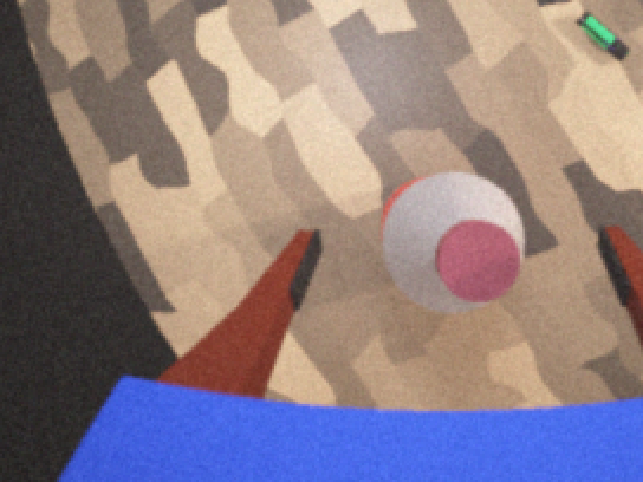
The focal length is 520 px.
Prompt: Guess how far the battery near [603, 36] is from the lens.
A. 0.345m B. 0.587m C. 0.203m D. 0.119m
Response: A

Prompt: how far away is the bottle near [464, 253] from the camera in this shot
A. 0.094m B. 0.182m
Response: B

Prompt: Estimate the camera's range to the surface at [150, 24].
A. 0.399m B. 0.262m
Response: A

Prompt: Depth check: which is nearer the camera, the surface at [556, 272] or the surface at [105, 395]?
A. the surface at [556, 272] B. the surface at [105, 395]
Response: A

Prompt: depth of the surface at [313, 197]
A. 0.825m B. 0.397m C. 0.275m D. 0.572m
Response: B

